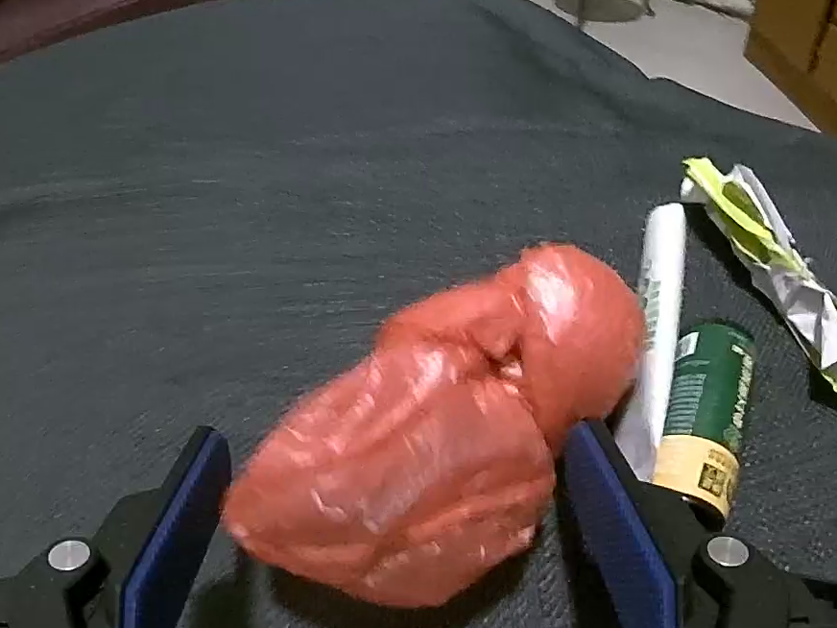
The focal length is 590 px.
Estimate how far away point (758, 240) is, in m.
0.156
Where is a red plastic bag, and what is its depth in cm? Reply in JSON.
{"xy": [446, 429], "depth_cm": 10.5}
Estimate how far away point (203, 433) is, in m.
0.108
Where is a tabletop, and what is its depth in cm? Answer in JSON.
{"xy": [101, 218], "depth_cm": 20.8}
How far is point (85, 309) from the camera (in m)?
0.178
